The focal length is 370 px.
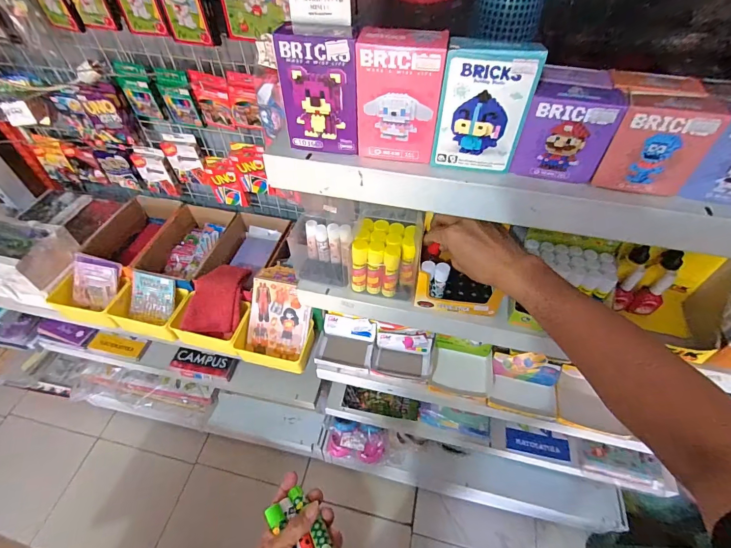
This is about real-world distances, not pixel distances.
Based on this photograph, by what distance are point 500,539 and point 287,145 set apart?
1389 millimetres

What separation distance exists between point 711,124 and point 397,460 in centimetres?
114.3

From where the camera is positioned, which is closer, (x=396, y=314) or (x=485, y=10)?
(x=485, y=10)

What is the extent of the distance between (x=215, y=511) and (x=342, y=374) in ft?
2.96

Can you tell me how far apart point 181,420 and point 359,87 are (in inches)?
51.84

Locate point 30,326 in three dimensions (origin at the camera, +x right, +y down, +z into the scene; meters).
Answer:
(-1.030, 0.162, 1.131)

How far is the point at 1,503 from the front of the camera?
1272mm

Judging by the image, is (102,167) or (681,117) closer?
(681,117)

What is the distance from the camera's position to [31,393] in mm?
1452

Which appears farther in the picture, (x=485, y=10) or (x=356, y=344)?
(x=356, y=344)

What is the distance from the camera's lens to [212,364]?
1.07m

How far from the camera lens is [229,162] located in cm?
91.6

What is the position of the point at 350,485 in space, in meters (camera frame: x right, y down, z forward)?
(-0.053, 0.749, 1.301)

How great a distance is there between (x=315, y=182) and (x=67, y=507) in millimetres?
1586

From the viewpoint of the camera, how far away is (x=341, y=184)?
0.41 metres

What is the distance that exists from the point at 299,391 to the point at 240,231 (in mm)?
479

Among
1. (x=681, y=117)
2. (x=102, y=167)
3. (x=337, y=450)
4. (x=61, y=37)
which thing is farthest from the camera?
(x=337, y=450)

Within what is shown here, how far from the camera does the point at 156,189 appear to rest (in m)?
1.04

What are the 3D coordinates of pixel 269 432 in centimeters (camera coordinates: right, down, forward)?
(-34.0, 56.1, 130.4)

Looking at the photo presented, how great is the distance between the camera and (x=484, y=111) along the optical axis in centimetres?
34.1

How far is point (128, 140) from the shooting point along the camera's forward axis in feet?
2.98

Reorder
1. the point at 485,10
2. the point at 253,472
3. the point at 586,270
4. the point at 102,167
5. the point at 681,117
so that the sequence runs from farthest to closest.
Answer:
the point at 253,472 > the point at 102,167 > the point at 586,270 > the point at 485,10 > the point at 681,117

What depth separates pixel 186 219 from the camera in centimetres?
104.1
